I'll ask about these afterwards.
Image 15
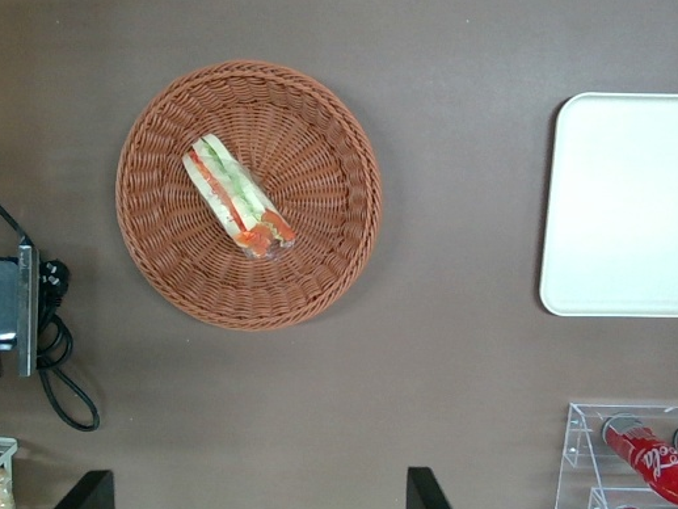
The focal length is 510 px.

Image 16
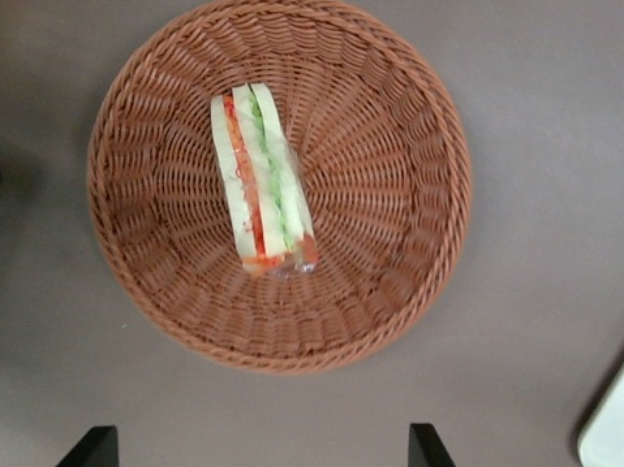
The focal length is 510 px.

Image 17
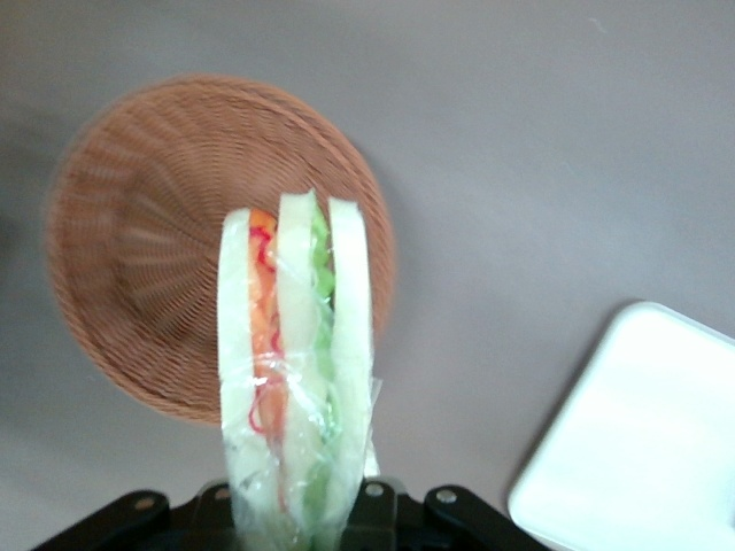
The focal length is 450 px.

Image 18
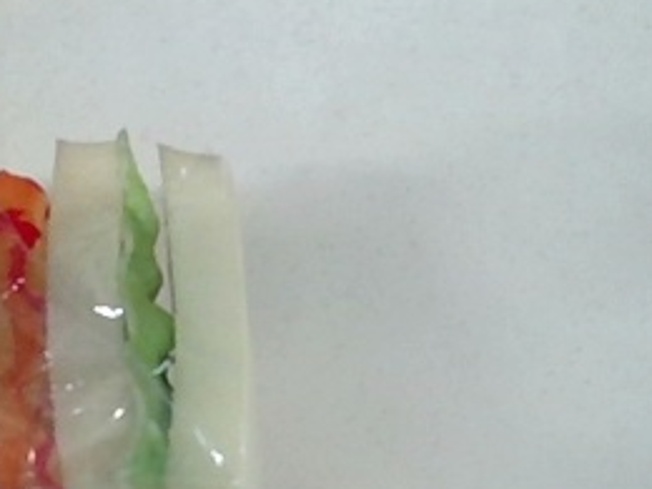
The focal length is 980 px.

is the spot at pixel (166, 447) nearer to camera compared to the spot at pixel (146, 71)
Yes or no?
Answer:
Yes.
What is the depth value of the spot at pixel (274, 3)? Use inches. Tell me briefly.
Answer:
8.8 inches from the camera.
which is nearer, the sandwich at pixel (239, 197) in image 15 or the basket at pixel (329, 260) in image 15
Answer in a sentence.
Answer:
The sandwich is closer to the camera.
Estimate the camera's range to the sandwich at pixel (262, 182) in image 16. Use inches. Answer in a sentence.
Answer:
The depth is 13.3 inches.
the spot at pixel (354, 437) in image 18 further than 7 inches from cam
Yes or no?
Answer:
Yes.
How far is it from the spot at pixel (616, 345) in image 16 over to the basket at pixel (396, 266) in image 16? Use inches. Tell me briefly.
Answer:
Approximately 8.9 inches.
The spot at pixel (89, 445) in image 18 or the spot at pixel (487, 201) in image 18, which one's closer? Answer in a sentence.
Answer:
I'd say the spot at pixel (89, 445) in image 18.
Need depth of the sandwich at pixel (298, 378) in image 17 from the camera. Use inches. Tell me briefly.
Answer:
Looks like 4.5 inches.
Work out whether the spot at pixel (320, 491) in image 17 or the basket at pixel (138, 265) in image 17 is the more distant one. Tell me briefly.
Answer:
The basket at pixel (138, 265) in image 17, I'd say.
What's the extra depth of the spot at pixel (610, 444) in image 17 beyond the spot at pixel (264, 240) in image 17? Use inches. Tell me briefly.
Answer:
Looks like 12.3 inches.
